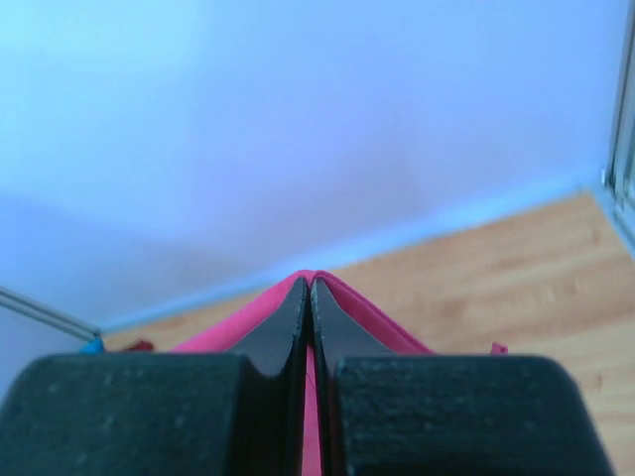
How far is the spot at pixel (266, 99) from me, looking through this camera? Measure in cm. 50.0 centimeters
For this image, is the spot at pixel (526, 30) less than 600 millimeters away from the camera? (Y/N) Y
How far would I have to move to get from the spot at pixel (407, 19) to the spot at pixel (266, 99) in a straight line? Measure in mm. 193 millimeters
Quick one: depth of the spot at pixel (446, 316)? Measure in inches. 23.3 inches
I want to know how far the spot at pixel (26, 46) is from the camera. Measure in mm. 438 millimeters
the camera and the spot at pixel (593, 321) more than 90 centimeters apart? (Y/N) N
